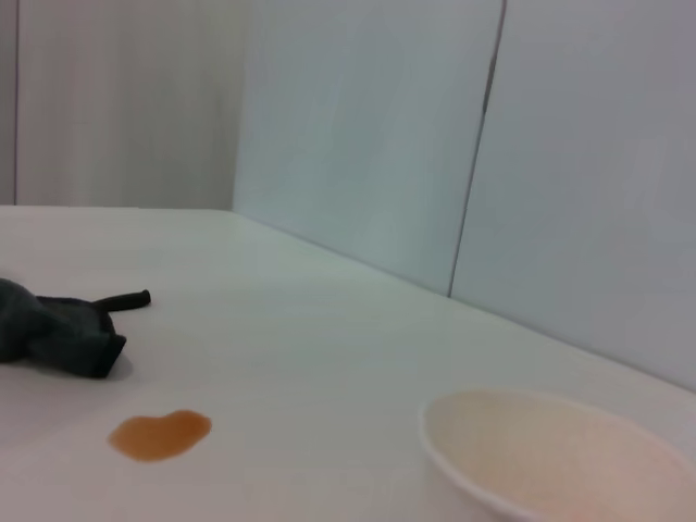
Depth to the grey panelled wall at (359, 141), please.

about 696 millimetres

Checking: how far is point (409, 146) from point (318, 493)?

about 422 millimetres

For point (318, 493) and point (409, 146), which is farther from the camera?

point (409, 146)

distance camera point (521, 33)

about 550 millimetres

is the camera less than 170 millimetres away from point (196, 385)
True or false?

false

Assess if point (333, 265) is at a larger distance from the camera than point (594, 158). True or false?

true

